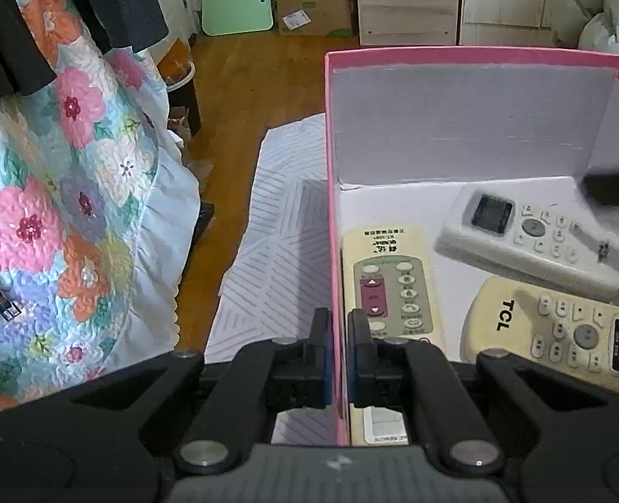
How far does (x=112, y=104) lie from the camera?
909 mm

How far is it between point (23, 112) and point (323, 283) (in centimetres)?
71.9

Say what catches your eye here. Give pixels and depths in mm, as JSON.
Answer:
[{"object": "pink box", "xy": [472, 53], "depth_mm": 249}, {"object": "white remote", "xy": [527, 235], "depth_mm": 272}, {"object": "cream remote", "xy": [571, 334], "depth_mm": 226}, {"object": "flowery quilt", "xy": [41, 175], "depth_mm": 685}, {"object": "wooden floor", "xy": [263, 76], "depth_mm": 1905}]

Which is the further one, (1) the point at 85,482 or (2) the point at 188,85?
(2) the point at 188,85

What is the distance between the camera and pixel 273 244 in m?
0.313

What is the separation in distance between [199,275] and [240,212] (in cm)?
25.4

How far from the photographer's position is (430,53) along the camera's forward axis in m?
0.252

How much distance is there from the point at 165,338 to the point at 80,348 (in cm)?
26.6

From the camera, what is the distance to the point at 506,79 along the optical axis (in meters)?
0.260

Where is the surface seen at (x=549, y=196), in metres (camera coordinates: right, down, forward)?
(0.178, -0.038, 0.309)

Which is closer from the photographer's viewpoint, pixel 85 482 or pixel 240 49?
pixel 85 482

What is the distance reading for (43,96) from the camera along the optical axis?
74.3 cm

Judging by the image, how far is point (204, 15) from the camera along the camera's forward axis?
2.200 m

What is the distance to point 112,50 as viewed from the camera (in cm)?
90.9

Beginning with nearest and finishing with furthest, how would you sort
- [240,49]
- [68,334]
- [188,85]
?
[68,334], [188,85], [240,49]

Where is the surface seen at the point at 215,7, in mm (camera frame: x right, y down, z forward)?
(-519, -1286, 2170)

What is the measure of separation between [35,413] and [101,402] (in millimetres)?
13

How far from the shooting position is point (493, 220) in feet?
0.930
